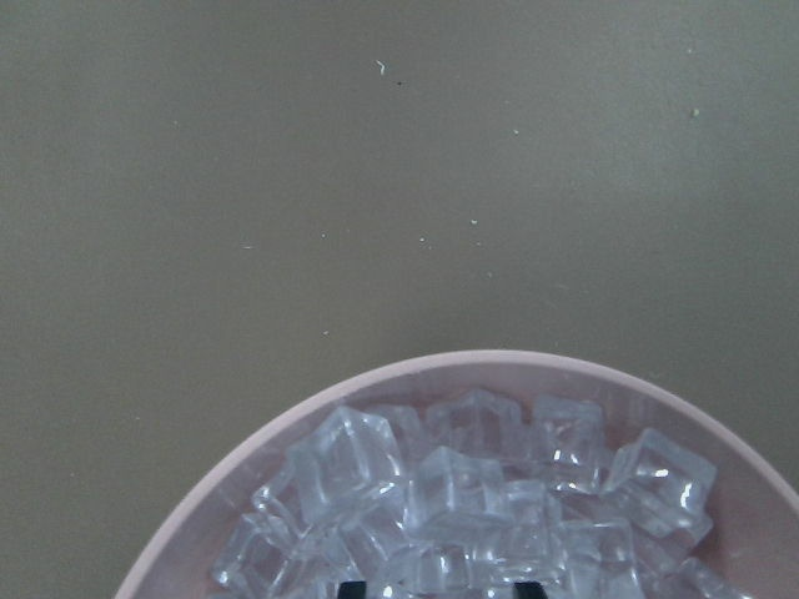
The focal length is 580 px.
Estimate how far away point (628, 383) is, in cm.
15.3
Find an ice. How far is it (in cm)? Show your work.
Position in the image: (658, 483)
Opposite edges: (614, 459), (704, 512)
Size in the image = √((704 - 614)² + (512 - 459)²) = 104 px
Actual size ≈ 3.0 cm
Depth = focal length × actual size / size in the image = 580 × 3.0 / 104 = 16.7 cm
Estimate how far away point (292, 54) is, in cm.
26.6
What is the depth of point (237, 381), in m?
0.23
